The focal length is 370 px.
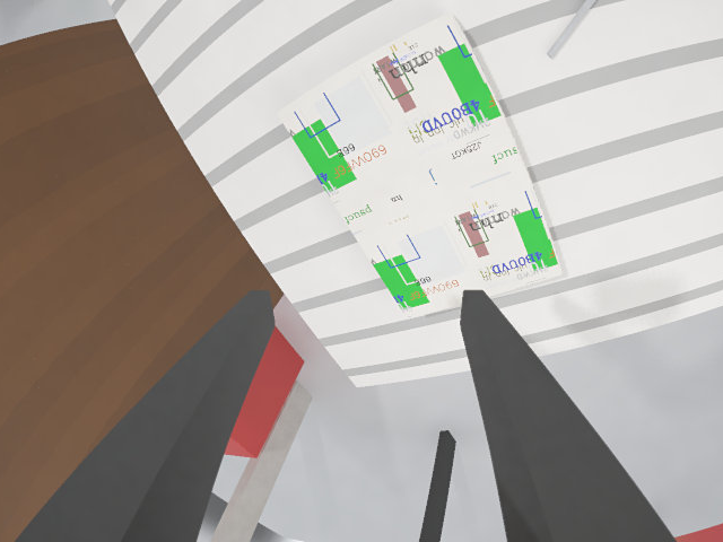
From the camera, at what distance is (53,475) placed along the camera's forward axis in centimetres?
32.9

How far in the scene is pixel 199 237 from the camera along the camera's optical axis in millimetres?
679

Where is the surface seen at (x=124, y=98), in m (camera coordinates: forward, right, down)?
(0.570, -0.461, -0.326)

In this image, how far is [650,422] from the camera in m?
1.31

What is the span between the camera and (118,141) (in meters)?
0.55

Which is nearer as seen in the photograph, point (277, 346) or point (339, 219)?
point (339, 219)

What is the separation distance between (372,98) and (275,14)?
4.17 inches

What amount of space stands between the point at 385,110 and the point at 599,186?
0.16 metres

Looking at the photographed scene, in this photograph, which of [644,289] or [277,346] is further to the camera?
[277,346]

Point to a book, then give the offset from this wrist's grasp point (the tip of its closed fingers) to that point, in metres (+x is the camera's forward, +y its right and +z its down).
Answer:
[426,171], offset (0.100, 0.040, -0.078)

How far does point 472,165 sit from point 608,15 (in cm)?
14.0

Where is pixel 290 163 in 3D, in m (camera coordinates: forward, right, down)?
(0.291, -0.058, -0.087)

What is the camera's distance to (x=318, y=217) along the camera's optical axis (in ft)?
1.03

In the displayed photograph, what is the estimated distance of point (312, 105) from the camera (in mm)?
228

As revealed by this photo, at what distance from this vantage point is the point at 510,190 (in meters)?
0.22

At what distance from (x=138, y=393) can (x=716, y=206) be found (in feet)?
2.40

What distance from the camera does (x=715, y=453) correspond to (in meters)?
1.32

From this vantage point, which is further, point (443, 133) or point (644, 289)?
point (644, 289)
